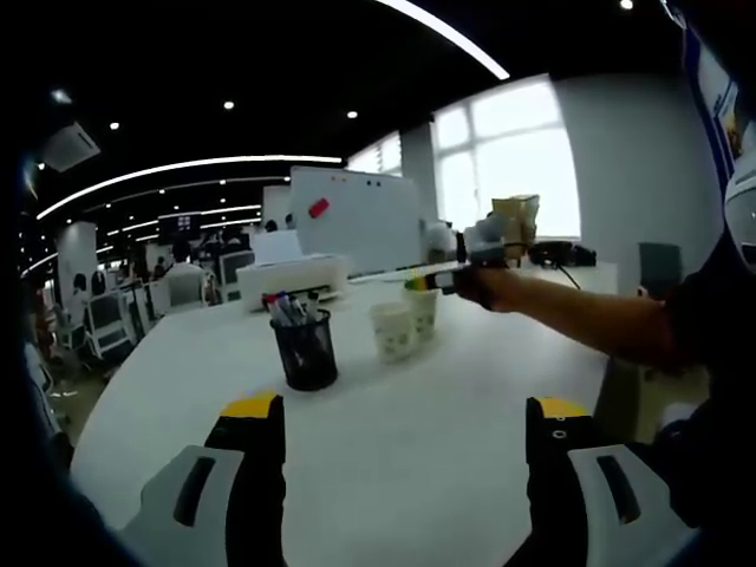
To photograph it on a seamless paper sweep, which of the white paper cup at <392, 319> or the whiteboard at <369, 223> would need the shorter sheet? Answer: The white paper cup
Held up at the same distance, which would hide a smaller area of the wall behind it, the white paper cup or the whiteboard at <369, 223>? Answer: The white paper cup
